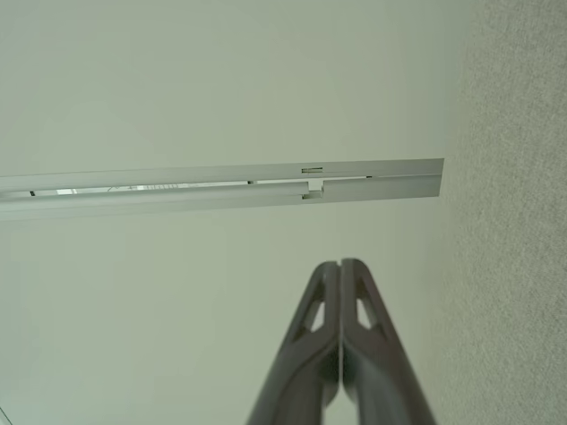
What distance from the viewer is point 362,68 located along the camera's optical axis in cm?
66.4

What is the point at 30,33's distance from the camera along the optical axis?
661 mm

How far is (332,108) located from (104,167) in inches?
15.10

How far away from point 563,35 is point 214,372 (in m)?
0.95

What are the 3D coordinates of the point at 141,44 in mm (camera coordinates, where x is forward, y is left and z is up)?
(664, 199, 238)

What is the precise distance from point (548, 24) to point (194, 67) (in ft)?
1.79

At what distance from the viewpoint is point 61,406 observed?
3.411ft

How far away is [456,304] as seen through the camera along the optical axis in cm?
34.6

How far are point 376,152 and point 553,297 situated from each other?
0.54 meters

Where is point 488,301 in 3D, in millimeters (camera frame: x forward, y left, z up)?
(280, -137, -60)

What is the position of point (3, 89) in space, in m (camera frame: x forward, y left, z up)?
(0.702, 0.413, 0.182)

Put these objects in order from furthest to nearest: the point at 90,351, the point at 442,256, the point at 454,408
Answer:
the point at 90,351 → the point at 442,256 → the point at 454,408

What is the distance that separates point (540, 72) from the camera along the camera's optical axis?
0.22 metres

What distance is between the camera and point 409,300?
871 mm

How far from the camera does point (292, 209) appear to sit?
2.582 feet

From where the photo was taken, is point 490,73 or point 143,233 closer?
point 490,73

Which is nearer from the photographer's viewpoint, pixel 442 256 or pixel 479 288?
pixel 479 288

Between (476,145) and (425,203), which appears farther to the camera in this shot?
(425,203)

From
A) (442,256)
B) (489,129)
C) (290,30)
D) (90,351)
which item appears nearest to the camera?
(489,129)

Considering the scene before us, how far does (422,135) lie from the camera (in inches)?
27.88

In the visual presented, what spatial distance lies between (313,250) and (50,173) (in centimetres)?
46.2

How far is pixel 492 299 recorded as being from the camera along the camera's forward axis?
27.4cm

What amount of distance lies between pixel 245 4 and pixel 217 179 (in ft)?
0.89
